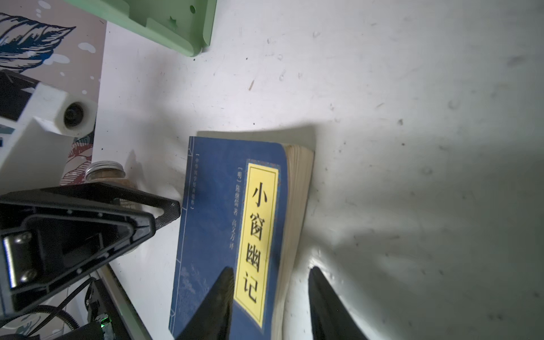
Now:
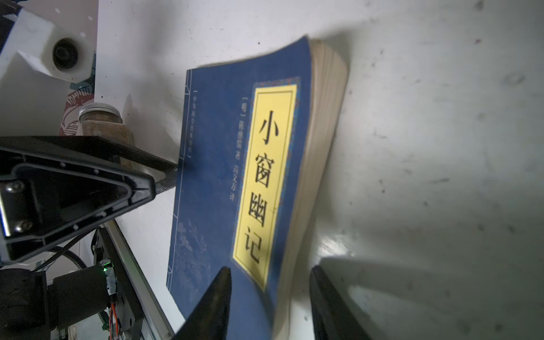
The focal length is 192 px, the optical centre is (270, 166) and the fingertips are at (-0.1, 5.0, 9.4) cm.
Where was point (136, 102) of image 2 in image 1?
[139, 157]
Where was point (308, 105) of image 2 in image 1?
[286, 186]
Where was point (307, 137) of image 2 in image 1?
[287, 207]
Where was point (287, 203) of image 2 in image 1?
[275, 254]
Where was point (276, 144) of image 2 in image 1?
[265, 208]
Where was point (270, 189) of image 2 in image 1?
[262, 242]
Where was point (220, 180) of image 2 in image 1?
[220, 231]
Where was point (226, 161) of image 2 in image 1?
[225, 215]
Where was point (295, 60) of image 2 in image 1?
[276, 153]
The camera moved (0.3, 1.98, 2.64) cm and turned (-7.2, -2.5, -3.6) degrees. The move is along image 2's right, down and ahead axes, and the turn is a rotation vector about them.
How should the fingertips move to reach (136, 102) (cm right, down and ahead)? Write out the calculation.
Match in image 1: (139, 157)
Lens distortion: small, but non-square pixels can throw off triangulation
Estimated depth: about 24.4 cm
Right of the camera: about -17.2 cm
Down from the camera: about -7.7 cm
From the fingertips = (right, down, depth) - fingertips = (-17.2, -7.7, 24.4) - (-0.1, 5.0, 9.4) = (-17.1, -12.7, 15.0) cm
If I closed now, would that point be between the fingertips? no
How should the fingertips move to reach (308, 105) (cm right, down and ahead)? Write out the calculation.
Match in image 1: (286, 186)
Lens distortion: small, but non-square pixels can throw off triangulation
Estimated depth: about 8.0 cm
Right of the camera = (x - centre x) * depth / focal length = (308 - 270) * 8.0 / 192 = 1.6 cm
Down from the camera = (y - centre y) * depth / focal length = (105 - 166) * 8.0 / 192 = -2.5 cm
From the fingertips = (right, down, depth) - fingertips = (1.6, -2.5, 8.0) - (-0.1, 5.0, 9.4) = (1.7, -7.5, -1.4) cm
If I closed now, would that point be between the fingertips? no
